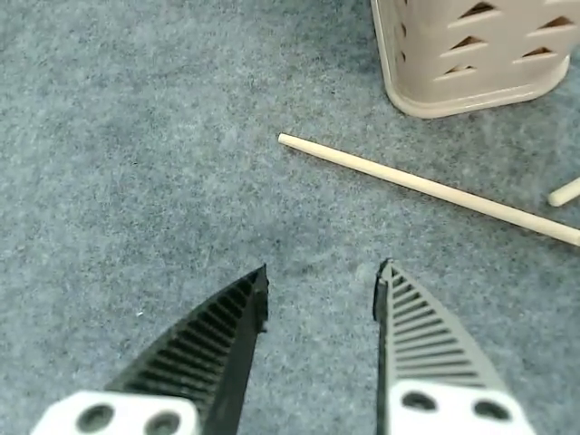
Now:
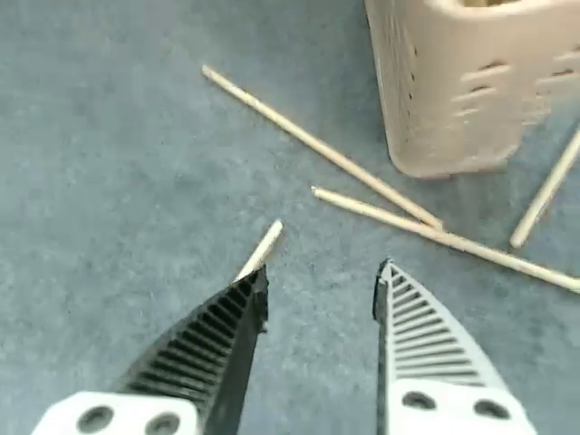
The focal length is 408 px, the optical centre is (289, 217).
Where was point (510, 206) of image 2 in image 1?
[556, 156]
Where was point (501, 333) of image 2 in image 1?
[546, 337]
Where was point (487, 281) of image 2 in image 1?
[524, 261]
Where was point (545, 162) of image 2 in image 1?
out of view
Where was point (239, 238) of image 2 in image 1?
[184, 203]
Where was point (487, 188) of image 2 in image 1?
[523, 132]
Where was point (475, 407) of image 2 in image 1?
on the gripper
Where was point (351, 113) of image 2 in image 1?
[337, 39]
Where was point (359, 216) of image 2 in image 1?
[344, 172]
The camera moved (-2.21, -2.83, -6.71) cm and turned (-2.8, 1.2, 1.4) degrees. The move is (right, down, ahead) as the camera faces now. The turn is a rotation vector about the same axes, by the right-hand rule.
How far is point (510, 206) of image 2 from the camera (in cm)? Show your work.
Match in image 1: (556, 156)
Lens distortion: small
With the camera's turn undone = (556, 156) rotated by (2.8, -1.2, -1.4) degrees = (544, 130)
Parallax in y = 130 - 206 = -76 px
Pixels from centre = 130 - 217 = -87 px
Depth = (focal length * move down - pixels from centre * move ahead) / parallax = (408 * (-2.83) - (-87) * (-6.71)) / (-76) = (-1154.64 - 583.77) / (-76) = -1738.41 / (-76) = 22.9 cm
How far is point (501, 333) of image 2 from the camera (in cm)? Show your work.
Match in image 1: (546, 337)
Lens distortion: small
With the camera's turn undone = (546, 337) rotated by (2.8, -1.2, -1.4) degrees = (534, 308)
Parallax in x = 534 - 501 = 33 px
Pixels from centre = 534 - 289 = 245 px
Depth = (focal length * move right - pixels from centre * move ahead) / parallax = (408 * (-2.21) - 245 * (-6.71)) / 33 = (-901.68 - (-1643.95)) / 33 = 742.27 / 33 = 22.5 cm
